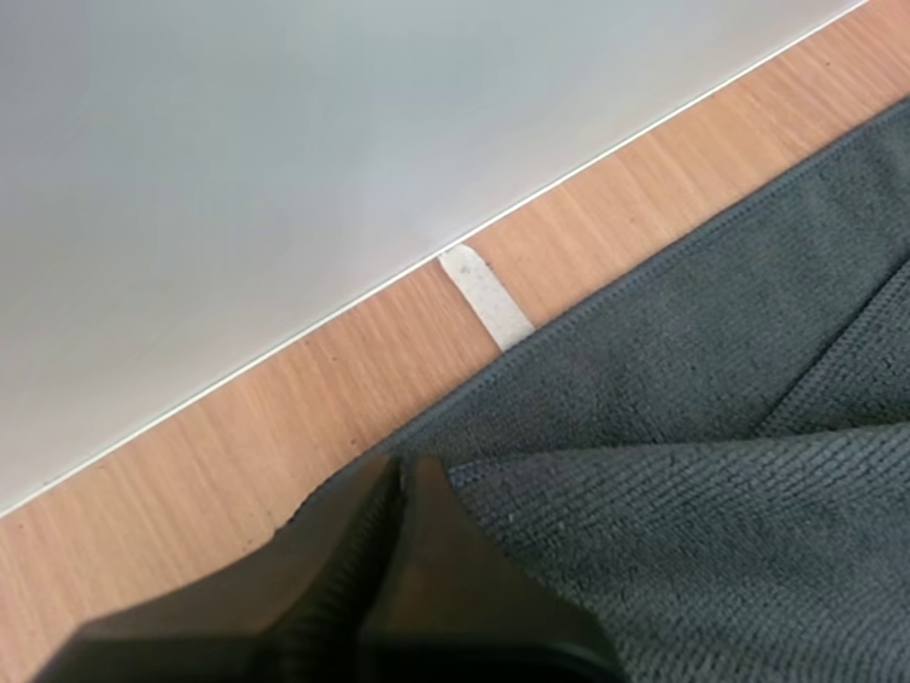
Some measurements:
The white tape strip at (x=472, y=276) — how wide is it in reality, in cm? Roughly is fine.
1
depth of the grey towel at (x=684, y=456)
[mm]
135
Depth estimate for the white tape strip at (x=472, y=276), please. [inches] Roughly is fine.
6
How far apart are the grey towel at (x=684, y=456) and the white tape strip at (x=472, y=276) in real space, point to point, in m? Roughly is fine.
0.07
